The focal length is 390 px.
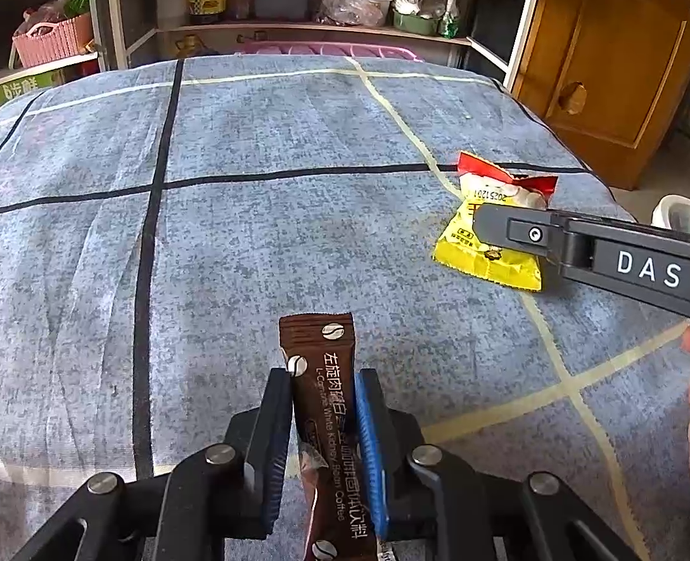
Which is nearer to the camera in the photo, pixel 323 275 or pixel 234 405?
pixel 234 405

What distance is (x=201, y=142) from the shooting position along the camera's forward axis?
0.228 meters

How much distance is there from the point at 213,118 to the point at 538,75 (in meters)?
1.157

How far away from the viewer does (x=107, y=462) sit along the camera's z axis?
0.335ft

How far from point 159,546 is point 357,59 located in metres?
0.408

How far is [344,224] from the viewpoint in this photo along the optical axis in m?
0.190

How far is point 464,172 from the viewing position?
0.186 metres

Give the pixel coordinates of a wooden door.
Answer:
(616, 26)

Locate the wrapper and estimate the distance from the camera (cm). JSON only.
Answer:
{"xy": [470, 251], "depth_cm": 17.4}

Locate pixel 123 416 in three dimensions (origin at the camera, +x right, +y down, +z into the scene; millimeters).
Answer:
(-77, 48, 114)

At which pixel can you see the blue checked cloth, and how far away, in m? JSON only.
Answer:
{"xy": [77, 248], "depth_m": 0.159}

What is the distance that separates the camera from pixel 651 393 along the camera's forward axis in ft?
0.465

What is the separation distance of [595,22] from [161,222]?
134.7cm

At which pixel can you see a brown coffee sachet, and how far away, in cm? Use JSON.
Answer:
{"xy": [331, 444], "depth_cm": 10.2}

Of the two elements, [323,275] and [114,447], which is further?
[323,275]

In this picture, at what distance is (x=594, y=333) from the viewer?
6.43 inches

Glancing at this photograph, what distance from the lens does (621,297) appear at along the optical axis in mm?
181

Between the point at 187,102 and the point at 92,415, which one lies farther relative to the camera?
the point at 187,102

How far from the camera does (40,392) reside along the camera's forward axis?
0.364ft

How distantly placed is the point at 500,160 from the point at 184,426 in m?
0.254

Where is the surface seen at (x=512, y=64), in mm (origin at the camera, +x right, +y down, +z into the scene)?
(451, -567, 847)
